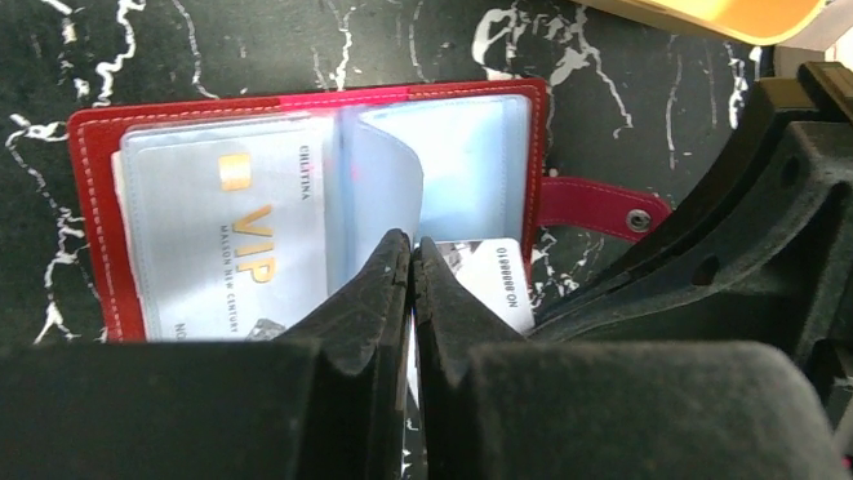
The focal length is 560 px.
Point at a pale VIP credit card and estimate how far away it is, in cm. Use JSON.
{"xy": [221, 190], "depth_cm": 16.9}
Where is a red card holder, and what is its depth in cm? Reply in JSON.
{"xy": [590, 205], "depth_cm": 22.5}
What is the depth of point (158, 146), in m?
0.159
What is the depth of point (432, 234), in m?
0.205
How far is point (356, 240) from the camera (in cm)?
19.3
